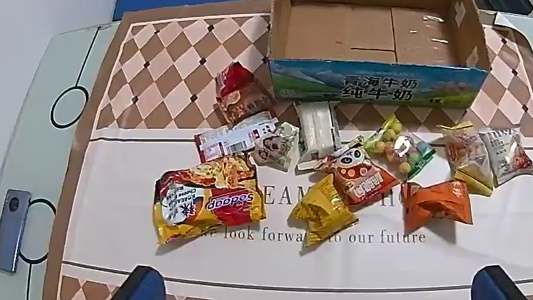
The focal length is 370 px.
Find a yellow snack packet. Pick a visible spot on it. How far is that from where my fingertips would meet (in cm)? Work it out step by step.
Where the fingertips would meet: pixel (315, 255), depth ≈ 13.1 cm
Yellow snack packet: pixel (322, 207), depth ≈ 37.5 cm
Ahead = object depth − fingertip depth = 37.5 − 13.1 = 24.4 cm
Right of the fingertips ≈ 0.6 cm
Down from the fingertips ≈ 1.6 cm
Distance = √(ahead² + right² + down²) = √(24.4² + 0.6² + 1.6²) = 24.5 cm
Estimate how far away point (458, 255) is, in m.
0.36
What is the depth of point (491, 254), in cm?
36.4
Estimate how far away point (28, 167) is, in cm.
39.6
